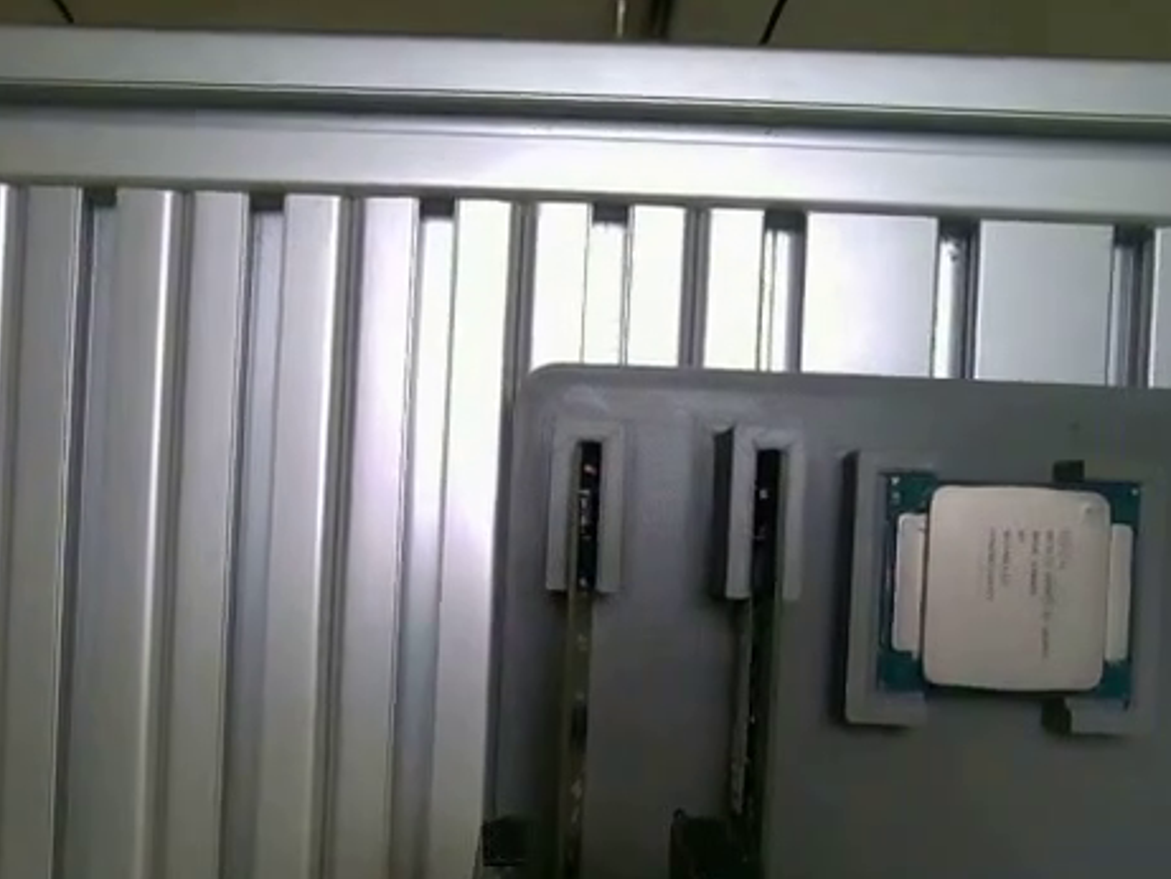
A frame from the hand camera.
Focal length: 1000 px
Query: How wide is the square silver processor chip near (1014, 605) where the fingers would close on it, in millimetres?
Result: Roughly 38 millimetres.
